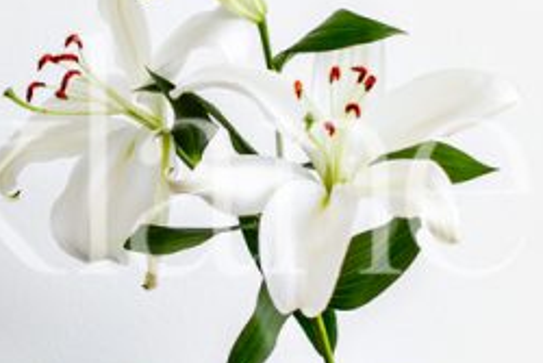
The white lily bouquet is how far from the camera? (Unit: m) Just the number. 1.68
Say the depth of the surface at (142,298). (Unit: m) Just the number. 1.90
What's the range from the camera to the surface at (155,144)? (Unit: m) Just the number. 1.72
Range to the surface at (500,220)? (Unit: m) Just the number. 1.90
Depth estimate for the surface at (355,183), please. (Unit: m) Just the number. 1.69
What's the spatial distance between the white lily bouquet @ (248,190) and the surface at (155,144)? (Unit: m) Just the number. 0.07
Estimate the true distance between the surface at (500,220) and the surface at (355,183). (Unit: m) Just the number. 0.24
